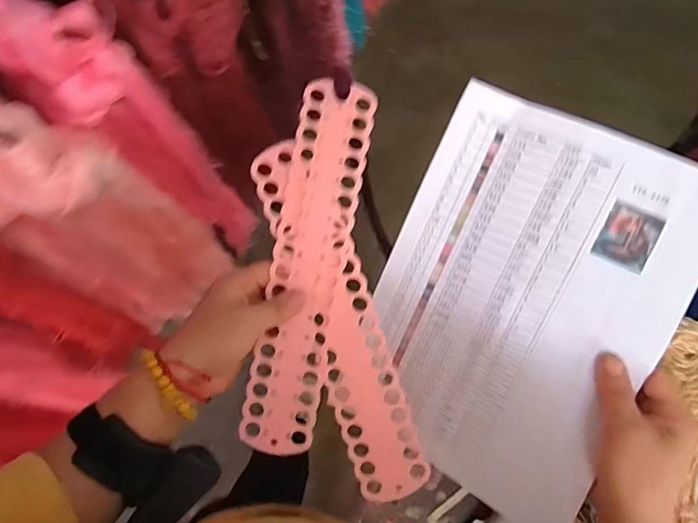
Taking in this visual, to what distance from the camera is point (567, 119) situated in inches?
14.46

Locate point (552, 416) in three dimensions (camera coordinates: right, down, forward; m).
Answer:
(0.157, 0.119, 0.388)

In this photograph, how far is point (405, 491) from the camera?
0.40m

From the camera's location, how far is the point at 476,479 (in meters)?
0.41

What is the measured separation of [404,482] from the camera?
40.3 centimetres

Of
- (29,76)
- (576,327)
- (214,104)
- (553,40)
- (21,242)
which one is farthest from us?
(553,40)

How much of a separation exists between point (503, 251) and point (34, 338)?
1.713 ft

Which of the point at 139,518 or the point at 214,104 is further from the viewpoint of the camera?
the point at 214,104

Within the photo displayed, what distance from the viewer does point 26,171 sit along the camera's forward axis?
0.40m

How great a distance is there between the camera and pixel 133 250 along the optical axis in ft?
1.86

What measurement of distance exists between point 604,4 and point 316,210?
6.423 feet

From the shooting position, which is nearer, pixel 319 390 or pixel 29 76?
pixel 319 390

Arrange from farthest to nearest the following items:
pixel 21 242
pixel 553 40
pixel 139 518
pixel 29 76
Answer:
pixel 553 40 → pixel 21 242 → pixel 29 76 → pixel 139 518

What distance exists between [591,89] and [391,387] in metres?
1.95

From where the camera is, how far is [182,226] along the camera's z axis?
2.012ft

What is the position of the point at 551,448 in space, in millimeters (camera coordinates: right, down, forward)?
(155, 143, 387)

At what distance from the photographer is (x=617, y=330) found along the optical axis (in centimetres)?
36.5

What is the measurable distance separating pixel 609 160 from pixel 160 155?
44.9 centimetres

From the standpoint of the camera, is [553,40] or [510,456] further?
[553,40]

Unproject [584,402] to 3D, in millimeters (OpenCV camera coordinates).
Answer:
(176, 105, 375)

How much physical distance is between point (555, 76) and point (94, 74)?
1916mm

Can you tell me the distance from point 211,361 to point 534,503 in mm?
267

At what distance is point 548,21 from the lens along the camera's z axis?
6.124 ft
